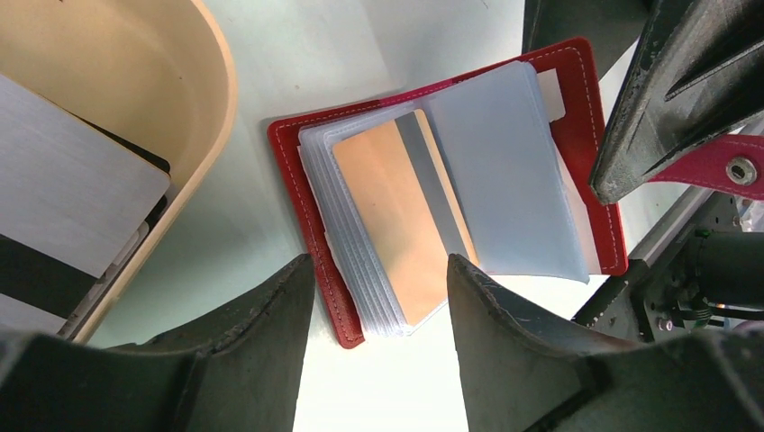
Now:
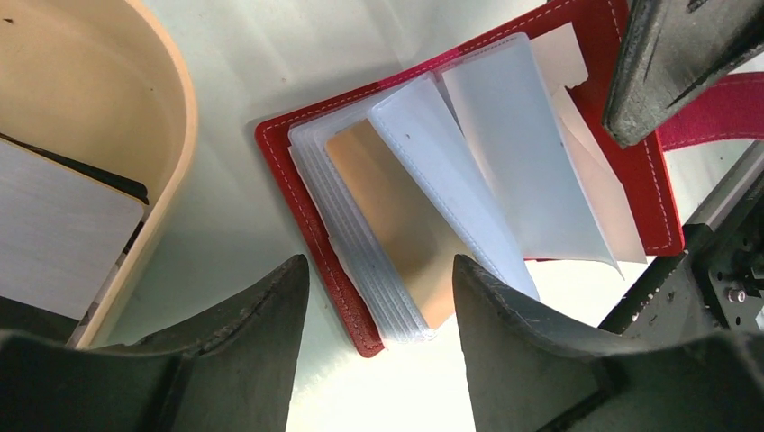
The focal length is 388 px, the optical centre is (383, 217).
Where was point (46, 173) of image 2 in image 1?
[86, 138]
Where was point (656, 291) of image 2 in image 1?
[600, 315]
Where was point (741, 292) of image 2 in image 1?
[669, 322]
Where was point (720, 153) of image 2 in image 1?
[656, 200]
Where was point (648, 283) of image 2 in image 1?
[594, 307]
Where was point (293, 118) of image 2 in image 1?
[303, 121]
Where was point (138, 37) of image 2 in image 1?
[186, 29]
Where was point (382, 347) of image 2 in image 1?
[362, 340]
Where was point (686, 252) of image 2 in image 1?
[626, 283]
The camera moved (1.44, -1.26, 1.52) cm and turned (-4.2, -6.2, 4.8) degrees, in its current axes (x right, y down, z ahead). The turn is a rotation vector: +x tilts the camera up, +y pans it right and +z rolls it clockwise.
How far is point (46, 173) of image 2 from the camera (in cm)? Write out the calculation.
Match in image 1: (86, 138)
Lens distortion: small
Corrected for the turn = (86, 138) rotated by (4.2, 6.2, -4.8) degrees = (138, 137)
Parallax in x = 138 − 46 = 92 px
Pixels from centre = 138 − 383 = -245 px
Depth = (focal length × move right − pixels from centre × move ahead) / parallax = (388 × 1.44 − (-245) × 1.52) / 92 = (558.72 − (-372.4)) / 92 = 931.12 / 92 = 10.1 cm
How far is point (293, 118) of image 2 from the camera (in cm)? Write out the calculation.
Match in image 1: (303, 121)
Lens distortion: small
Corrected for the turn = (303, 121) rotated by (4.2, 6.2, -4.8) degrees = (336, 98)
Parallax in x = 336 − 293 = 43 px
Pixels from centre = 336 − 383 = -47 px
Depth = (focal length × move right − pixels from centre × move ahead) / parallax = (388 × 1.44 − (-47) × 1.52) / 43 = (558.72 − (-71.44)) / 43 = 630.16 / 43 = 14.7 cm
